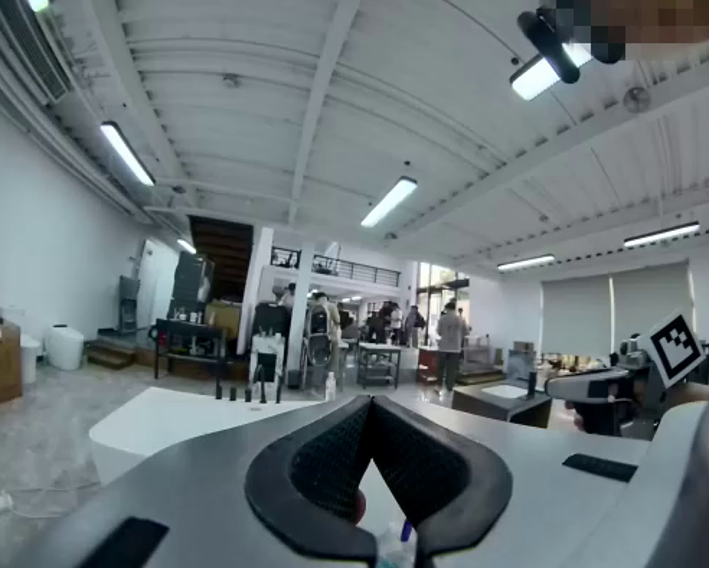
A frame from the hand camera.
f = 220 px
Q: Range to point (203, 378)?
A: 2.80m
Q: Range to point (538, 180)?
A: 1.82m
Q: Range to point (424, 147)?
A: 1.86m
